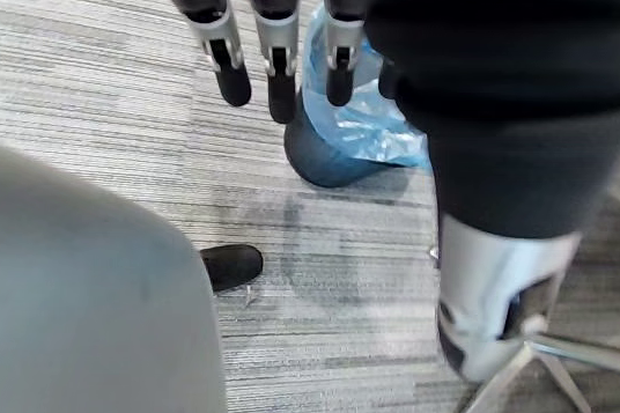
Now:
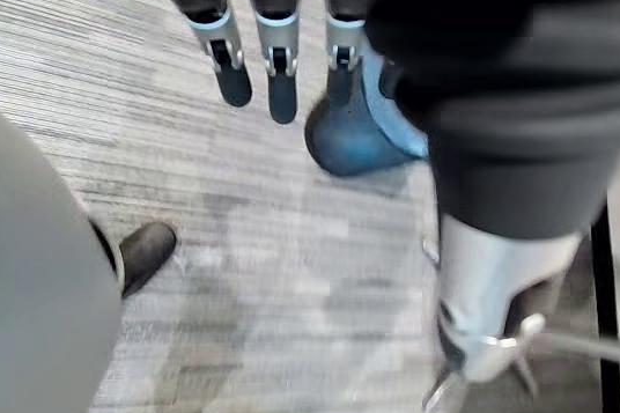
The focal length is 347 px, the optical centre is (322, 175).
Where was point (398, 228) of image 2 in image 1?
[400, 237]
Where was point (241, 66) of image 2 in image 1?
on the gripper
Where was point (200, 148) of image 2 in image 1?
[168, 171]
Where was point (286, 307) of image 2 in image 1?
[271, 332]
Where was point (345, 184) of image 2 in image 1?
[333, 195]
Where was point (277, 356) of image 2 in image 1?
[263, 387]
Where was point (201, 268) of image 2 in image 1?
hidden
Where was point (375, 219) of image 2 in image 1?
[371, 229]
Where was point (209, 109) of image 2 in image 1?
[177, 130]
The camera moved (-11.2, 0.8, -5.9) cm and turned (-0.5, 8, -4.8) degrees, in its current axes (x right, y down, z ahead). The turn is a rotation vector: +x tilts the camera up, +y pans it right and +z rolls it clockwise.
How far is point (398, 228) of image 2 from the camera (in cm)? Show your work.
Same point in image 1: (400, 237)
Lens distortion: small
Corrected for the turn = (400, 237) rotated by (0.5, -8, 4.8) degrees = (345, 237)
Shift in x = 345 − 398 = -53 px
Pixels from centre = 345 − 322 = 23 px
Depth = (focal length × move right − pixels from centre × move ahead) ÷ shift = (347 × (-11.2) − 23 × (-5.9)) ÷ (-53) = (-3886.4 − (-135.7)) ÷ (-53) = -3750.7 ÷ (-53) = 70.8 cm
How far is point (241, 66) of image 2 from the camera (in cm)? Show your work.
Same point in image 1: it moves with the camera, so can't triangulate
Depth by eye ≈ 15.4 cm
